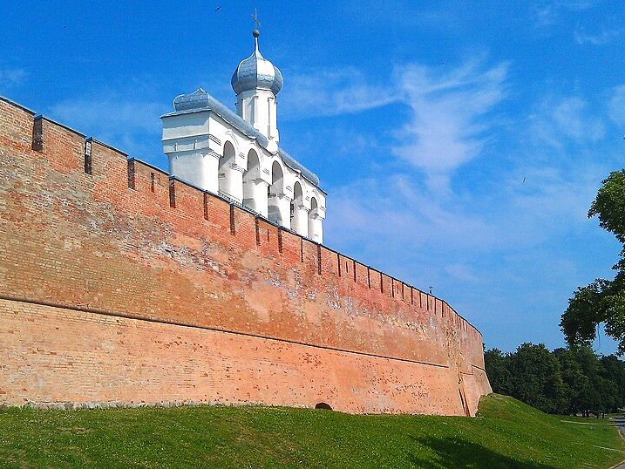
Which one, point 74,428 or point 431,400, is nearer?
point 74,428

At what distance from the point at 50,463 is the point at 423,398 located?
21.1 metres

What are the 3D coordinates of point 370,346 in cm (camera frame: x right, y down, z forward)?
(195, 374, 2549)

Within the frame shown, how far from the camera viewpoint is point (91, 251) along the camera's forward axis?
13.8 metres

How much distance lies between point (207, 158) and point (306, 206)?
10.2 metres

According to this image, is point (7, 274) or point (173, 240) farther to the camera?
point (173, 240)

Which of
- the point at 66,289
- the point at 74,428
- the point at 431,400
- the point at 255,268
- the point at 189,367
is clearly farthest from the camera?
the point at 431,400

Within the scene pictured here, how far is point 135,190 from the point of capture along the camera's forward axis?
15.2m

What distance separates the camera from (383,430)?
18.5 meters

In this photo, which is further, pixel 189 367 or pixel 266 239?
pixel 266 239

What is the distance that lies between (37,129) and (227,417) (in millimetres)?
6280

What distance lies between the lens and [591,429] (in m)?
49.2

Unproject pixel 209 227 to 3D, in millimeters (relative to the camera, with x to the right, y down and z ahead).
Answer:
(-2323, -148, 17295)

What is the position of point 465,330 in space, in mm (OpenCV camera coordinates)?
(8225, 5164, 40873)

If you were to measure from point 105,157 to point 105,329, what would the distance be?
10.8 feet

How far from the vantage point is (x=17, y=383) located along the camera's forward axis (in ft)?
38.4

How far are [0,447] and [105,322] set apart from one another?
4490mm

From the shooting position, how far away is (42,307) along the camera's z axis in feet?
40.9

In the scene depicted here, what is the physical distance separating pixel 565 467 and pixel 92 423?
15.6 metres

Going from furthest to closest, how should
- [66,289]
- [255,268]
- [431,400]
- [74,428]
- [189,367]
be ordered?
1. [431,400]
2. [255,268]
3. [189,367]
4. [66,289]
5. [74,428]

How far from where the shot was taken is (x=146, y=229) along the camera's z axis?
15.3 metres

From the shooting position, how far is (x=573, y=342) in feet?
53.3

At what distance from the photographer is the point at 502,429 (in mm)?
27342
